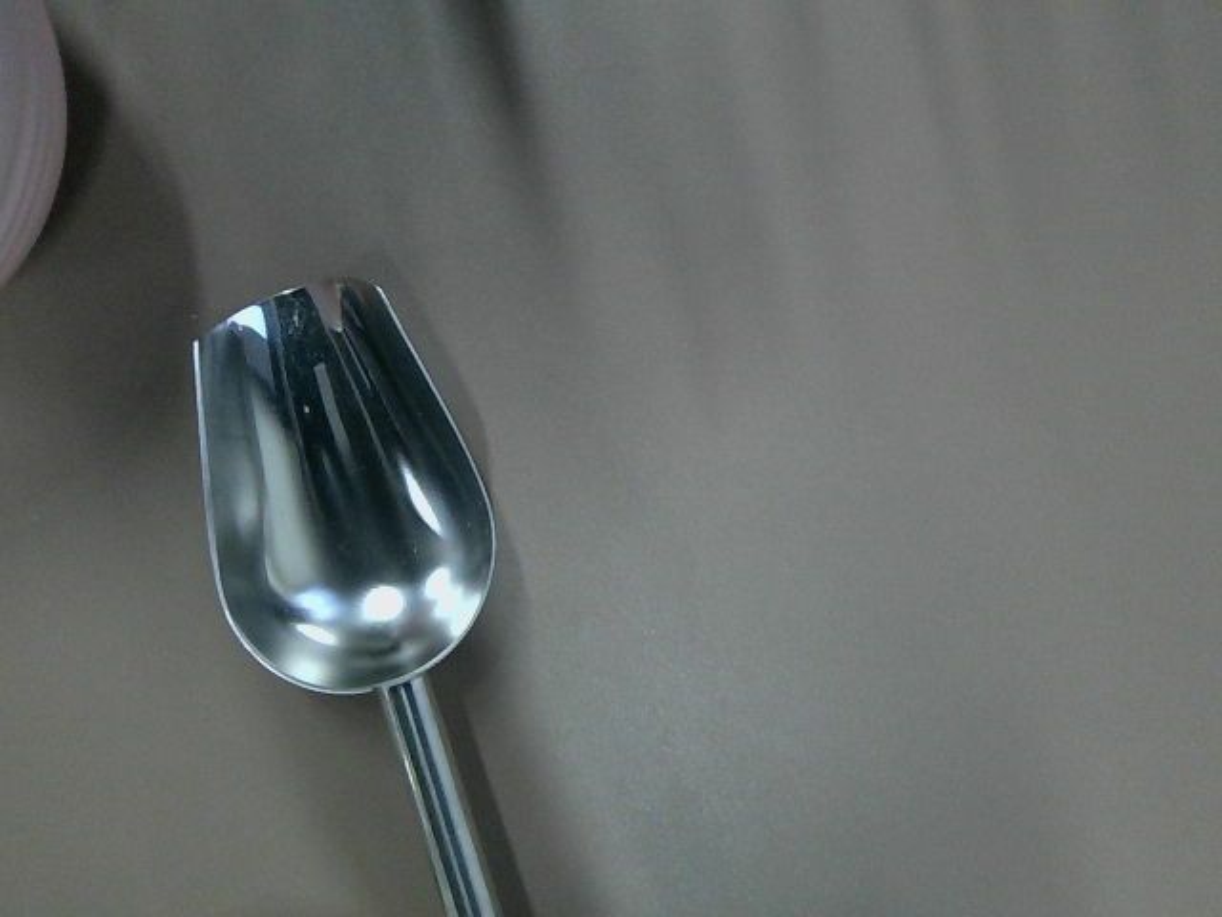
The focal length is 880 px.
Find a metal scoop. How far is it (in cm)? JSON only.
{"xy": [344, 497], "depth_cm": 31.5}
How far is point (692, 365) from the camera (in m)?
0.338
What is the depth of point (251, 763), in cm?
35.1
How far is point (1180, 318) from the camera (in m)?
0.340
